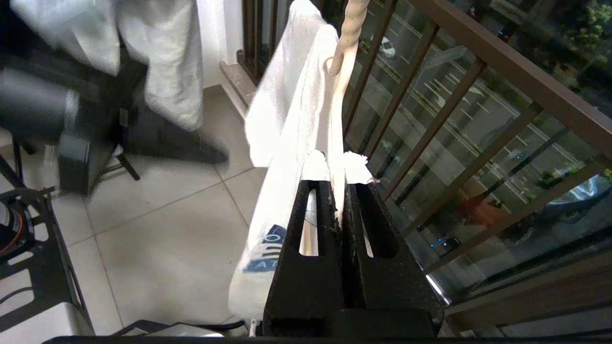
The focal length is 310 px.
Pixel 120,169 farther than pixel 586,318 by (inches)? 35.0
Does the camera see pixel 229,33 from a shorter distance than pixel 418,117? Nope.
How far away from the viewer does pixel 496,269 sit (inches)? 29.9
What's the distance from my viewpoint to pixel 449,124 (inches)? 27.9
